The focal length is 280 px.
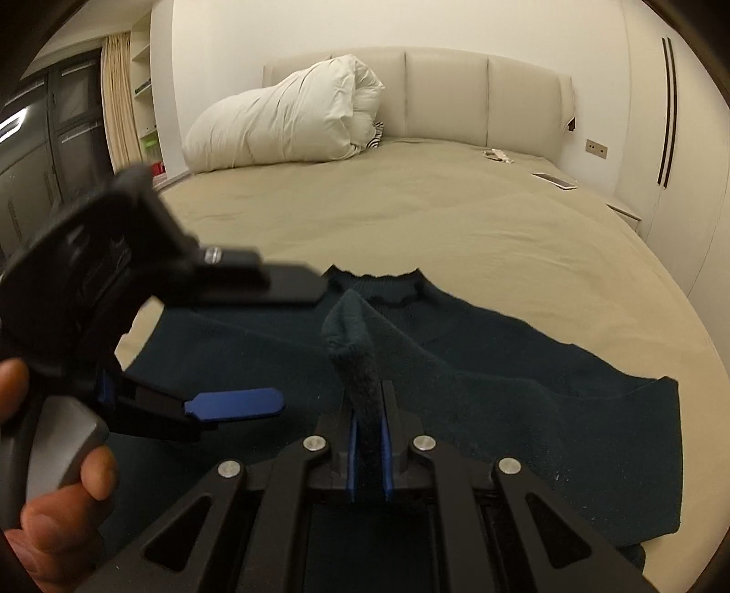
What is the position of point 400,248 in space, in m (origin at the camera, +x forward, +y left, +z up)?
(0.397, -0.049, 0.096)

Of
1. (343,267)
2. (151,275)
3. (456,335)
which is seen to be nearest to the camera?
(151,275)

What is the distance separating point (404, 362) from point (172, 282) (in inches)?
6.51

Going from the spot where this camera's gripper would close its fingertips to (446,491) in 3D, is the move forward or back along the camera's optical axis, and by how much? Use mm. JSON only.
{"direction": "back", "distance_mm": 75}

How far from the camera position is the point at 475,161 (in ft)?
2.98

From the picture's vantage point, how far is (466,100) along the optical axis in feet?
3.67

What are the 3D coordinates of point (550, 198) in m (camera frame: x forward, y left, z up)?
(0.610, -0.508, 0.323)

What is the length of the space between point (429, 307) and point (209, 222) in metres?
0.55

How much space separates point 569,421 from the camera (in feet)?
0.49

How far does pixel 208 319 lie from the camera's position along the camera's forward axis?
0.887 ft

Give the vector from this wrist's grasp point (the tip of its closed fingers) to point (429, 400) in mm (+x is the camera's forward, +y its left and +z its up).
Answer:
(52, -41, -21)

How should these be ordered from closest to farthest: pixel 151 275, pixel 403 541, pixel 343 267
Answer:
pixel 151 275 → pixel 403 541 → pixel 343 267

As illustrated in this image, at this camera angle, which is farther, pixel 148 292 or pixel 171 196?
pixel 171 196

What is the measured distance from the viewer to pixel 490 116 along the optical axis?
1.14 meters

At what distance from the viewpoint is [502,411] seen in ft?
0.55

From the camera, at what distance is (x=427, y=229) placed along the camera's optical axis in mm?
446

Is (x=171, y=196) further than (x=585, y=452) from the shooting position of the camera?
Yes

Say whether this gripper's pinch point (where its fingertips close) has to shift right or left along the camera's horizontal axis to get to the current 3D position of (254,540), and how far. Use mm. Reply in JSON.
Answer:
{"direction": "left", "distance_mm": 24}

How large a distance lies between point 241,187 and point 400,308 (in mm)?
762

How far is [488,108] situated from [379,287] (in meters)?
1.51

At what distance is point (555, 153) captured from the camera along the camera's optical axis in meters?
1.17

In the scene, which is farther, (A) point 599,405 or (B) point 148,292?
(A) point 599,405

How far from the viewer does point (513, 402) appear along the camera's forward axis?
0.17 metres

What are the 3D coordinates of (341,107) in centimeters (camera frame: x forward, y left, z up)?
(80.3, 8.8, 74.1)

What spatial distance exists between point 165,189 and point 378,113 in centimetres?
152.5

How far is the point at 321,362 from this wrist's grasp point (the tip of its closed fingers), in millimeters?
99

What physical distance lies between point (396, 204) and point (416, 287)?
329mm
